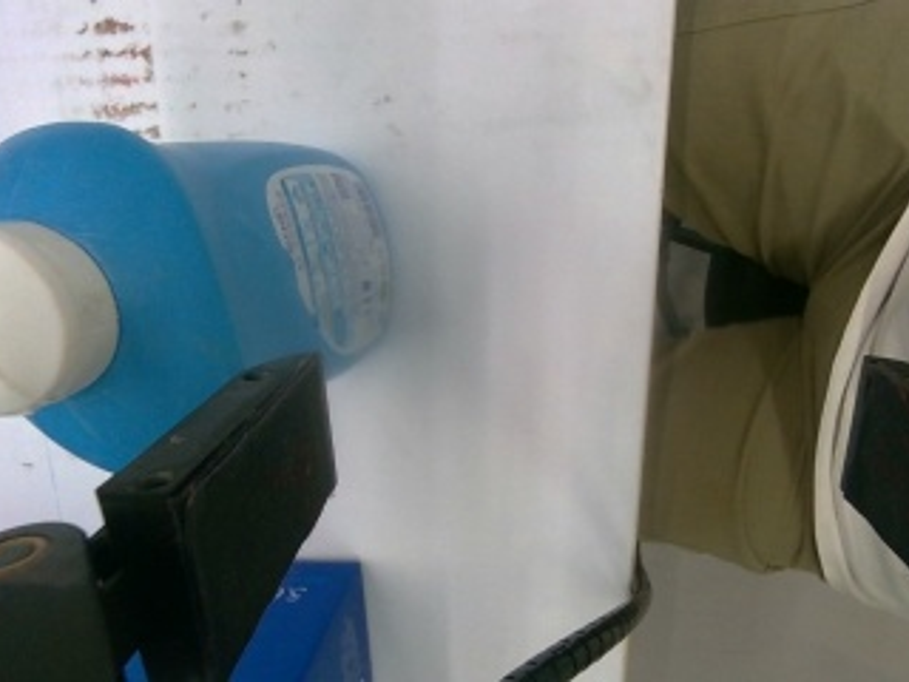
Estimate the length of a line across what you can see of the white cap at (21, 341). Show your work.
Physical span ≈ 3.1 cm
Edge pixels: (21, 223), (21, 413)
Span in the image = 413 - 223 = 190 px
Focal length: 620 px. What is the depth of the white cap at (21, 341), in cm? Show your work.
Depth = focal length * physical span / span in the image = 620 * 3.1 / 190 = 10.1 cm
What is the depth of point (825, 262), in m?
0.39
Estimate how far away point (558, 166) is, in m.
0.27
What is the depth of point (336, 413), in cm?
30.6
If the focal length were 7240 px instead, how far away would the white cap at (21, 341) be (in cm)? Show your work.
Depth = focal length * physical span / span in the image = 7240 * 3.1 / 190 = 118.1 cm
